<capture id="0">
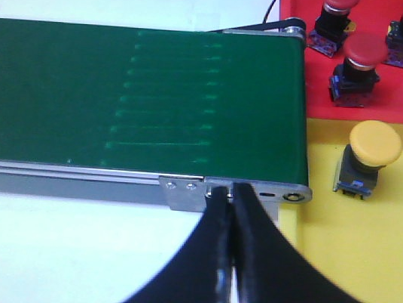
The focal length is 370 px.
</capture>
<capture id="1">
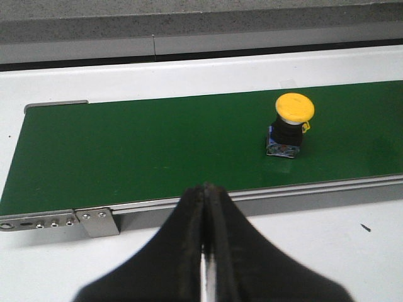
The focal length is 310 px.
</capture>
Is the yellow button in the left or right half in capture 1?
Right.
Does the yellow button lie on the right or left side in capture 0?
Right.
